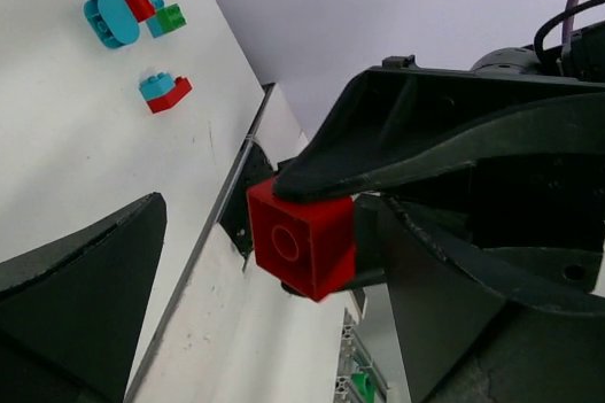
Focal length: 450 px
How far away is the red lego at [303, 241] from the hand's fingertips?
1.7 centimetres
